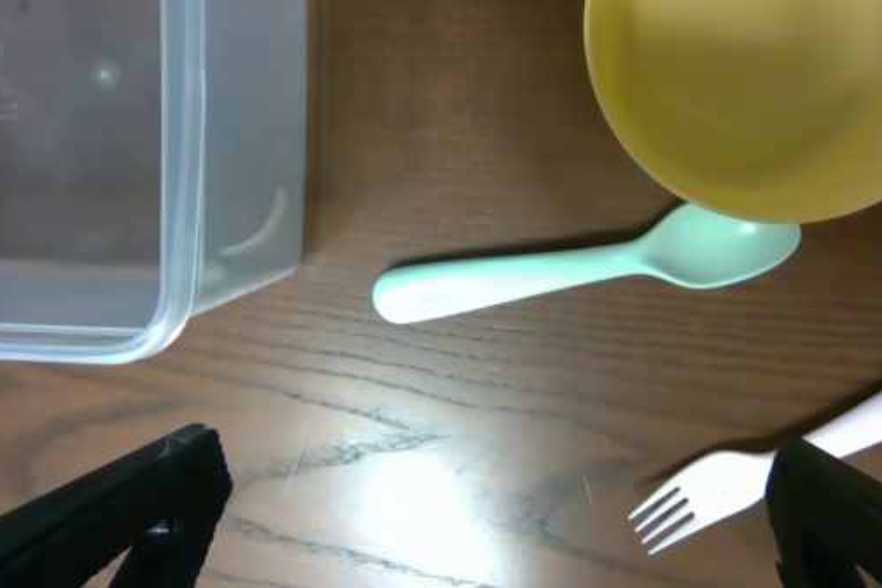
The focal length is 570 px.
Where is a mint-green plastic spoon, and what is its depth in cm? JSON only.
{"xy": [706, 249], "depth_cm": 20.9}
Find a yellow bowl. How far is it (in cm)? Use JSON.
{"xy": [795, 72], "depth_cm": 20.6}
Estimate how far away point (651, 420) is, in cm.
22.6
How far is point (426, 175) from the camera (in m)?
0.23
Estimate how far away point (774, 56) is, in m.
0.21
